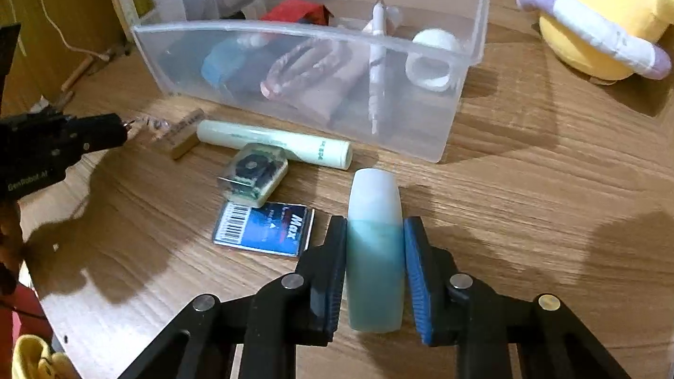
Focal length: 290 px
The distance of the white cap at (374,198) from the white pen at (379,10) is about 17.5 cm.
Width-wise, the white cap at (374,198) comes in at 2.1 cm.
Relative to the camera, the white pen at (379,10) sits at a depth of 22.6 cm.
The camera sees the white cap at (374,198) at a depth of 12.2 cm.
